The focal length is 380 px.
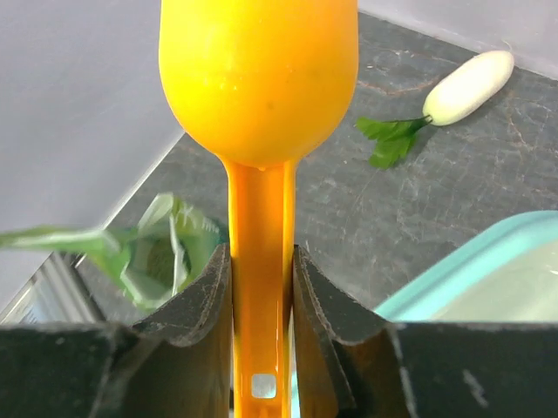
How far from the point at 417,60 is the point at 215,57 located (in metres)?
0.57

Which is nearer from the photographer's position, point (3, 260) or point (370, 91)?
point (370, 91)

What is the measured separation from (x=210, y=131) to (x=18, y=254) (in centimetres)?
79.5

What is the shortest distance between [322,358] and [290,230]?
0.207 ft

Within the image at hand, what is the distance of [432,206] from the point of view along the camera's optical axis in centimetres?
49.9

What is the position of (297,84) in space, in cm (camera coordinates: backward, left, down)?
(-9.9, -0.5, -3.3)

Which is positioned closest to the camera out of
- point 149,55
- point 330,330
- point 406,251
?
point 330,330

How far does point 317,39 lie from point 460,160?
18.44 inches

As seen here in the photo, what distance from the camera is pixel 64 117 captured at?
0.63m

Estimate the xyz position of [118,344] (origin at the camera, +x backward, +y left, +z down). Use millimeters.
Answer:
(-37, 16, 13)

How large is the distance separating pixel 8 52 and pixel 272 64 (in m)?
0.61

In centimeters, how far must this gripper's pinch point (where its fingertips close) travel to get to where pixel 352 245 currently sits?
39.0

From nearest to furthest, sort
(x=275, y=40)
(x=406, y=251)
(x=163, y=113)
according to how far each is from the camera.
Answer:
(x=275, y=40) → (x=406, y=251) → (x=163, y=113)

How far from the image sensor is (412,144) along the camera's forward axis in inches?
20.60

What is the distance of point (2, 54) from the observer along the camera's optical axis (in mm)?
524

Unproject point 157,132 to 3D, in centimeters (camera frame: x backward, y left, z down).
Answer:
(-77.5, 25.3, -15.9)

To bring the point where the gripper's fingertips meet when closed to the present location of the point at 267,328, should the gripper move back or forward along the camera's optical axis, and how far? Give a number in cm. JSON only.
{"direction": "back", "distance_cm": 2.2}

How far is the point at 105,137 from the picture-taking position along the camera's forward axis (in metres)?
0.70

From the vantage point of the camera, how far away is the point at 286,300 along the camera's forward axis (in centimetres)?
12.7

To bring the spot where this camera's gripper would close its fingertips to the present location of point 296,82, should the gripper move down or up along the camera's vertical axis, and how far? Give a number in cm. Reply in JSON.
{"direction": "up", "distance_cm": 5.1}

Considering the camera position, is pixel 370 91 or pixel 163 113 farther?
pixel 163 113

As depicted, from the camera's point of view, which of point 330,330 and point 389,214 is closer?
point 330,330

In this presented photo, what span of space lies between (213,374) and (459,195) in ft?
1.59

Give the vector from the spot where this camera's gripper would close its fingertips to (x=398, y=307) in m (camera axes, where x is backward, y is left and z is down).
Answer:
(-0.206, -0.119, 0.075)

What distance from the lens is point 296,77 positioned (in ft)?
0.32

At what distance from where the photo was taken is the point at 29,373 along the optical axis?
3.1cm

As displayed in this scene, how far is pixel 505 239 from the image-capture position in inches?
12.37
